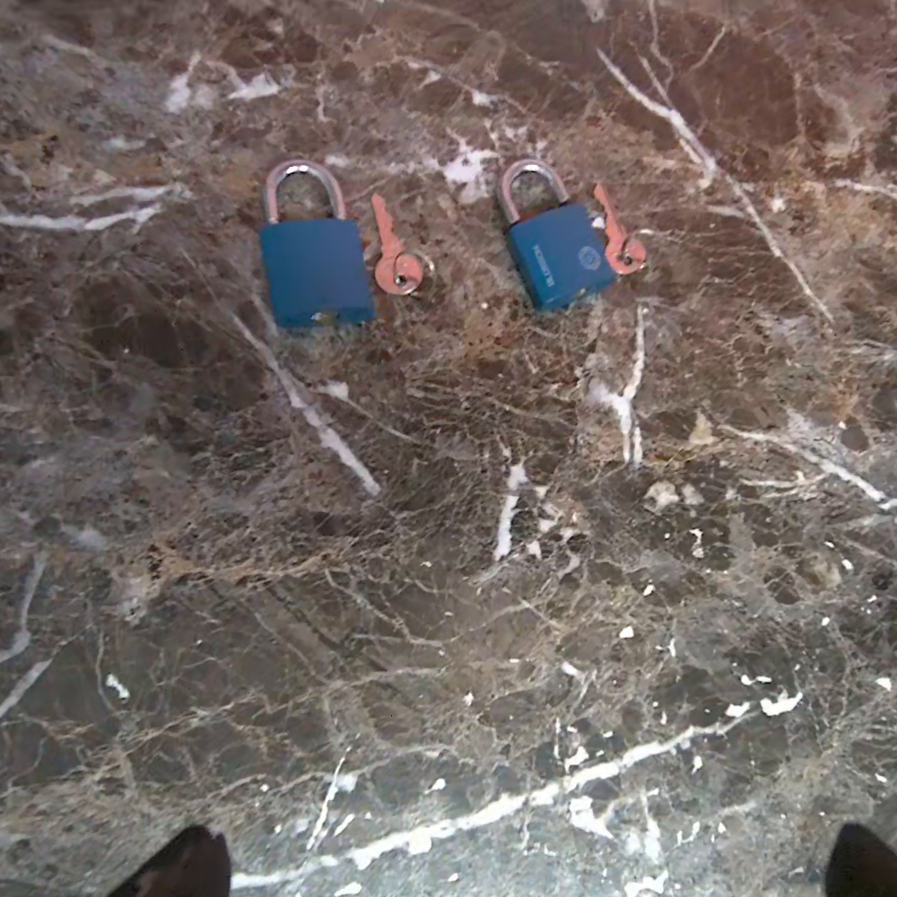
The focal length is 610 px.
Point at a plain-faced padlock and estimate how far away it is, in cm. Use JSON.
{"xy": [311, 250], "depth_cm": 23.3}
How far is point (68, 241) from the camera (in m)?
0.224
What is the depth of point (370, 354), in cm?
24.7
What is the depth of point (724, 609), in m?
0.271
